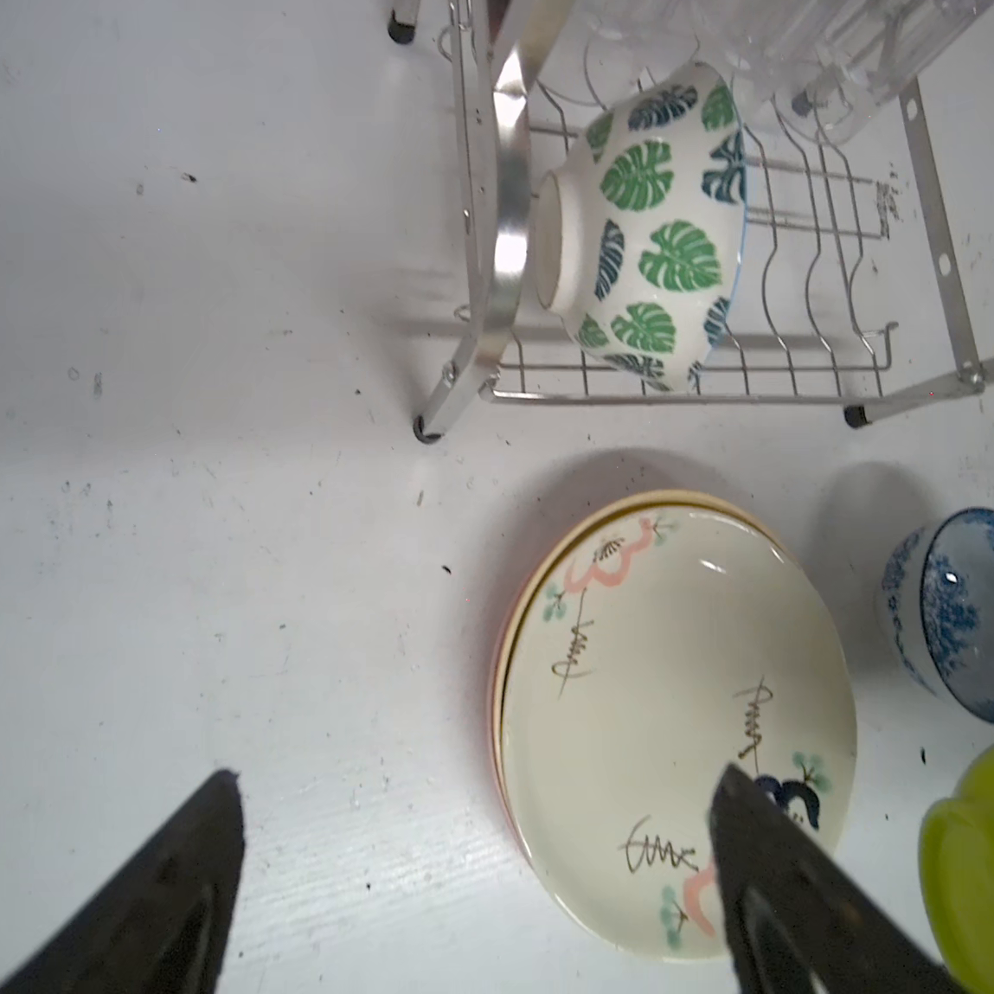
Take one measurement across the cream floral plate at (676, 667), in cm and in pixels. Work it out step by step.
Actual span ≈ 19.9 cm
Opposite edges: (528, 858), (811, 586)
Span in pixels = √((811 − 528)² + (858 − 586)²) = 393 px
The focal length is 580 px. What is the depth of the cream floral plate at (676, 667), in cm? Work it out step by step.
Distance from the camera = focal length × actual span ÷ span in pixels = 580 × 19.9 ÷ 393 = 29.4 cm
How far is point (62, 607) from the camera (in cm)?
25.2
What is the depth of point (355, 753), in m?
0.278
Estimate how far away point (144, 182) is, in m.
0.292
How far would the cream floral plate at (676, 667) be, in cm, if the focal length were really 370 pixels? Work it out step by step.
Distance from the camera = focal length × actual span ÷ span in pixels = 370 × 19.9 ÷ 393 = 18.7 cm
